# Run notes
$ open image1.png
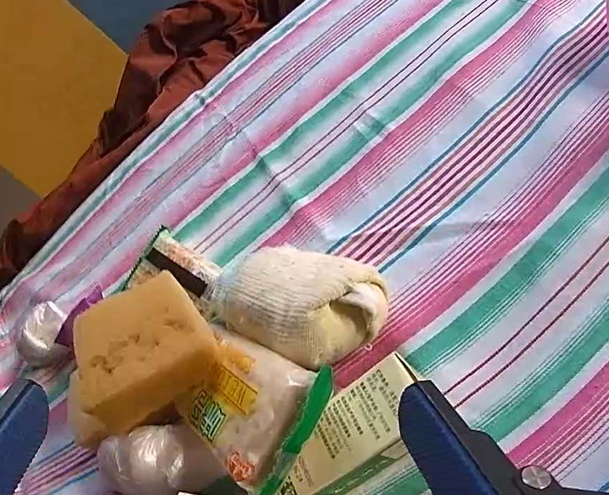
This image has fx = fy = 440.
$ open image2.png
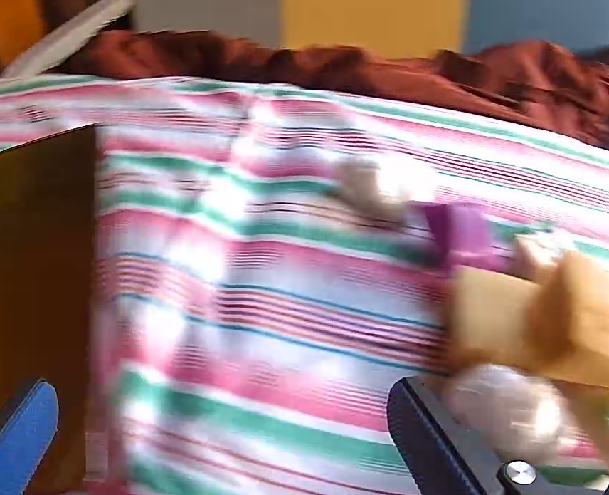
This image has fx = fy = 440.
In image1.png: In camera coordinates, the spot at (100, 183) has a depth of 43.2 centimetres.
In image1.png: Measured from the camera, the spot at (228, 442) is 15.8 centimetres away.
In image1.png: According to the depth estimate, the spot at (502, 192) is 20.7 centimetres from the camera.
